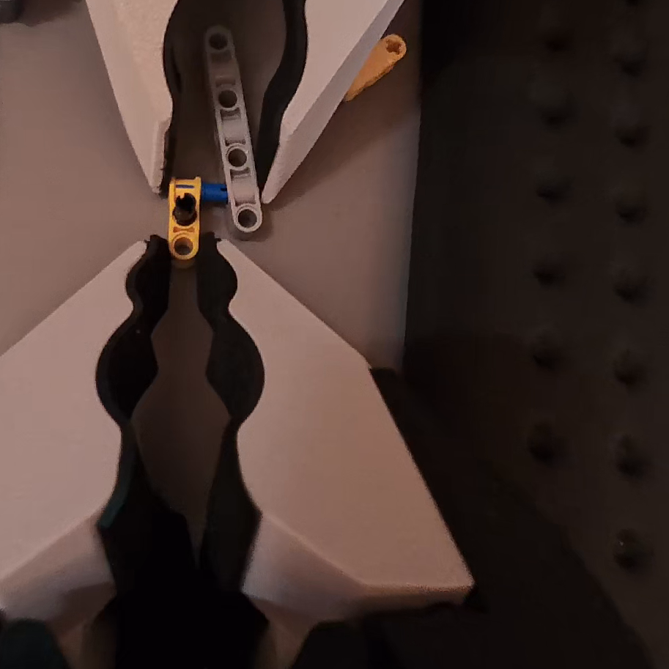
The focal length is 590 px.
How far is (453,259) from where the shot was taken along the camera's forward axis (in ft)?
0.531

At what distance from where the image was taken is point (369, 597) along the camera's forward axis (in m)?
0.068

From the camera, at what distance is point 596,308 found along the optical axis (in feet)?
0.555

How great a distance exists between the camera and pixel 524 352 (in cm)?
15.9

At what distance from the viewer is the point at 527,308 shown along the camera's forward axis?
161 millimetres

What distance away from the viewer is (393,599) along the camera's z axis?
68 mm

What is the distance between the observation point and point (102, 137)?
0.471ft

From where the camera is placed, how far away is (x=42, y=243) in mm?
134

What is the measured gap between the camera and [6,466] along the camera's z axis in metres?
0.071
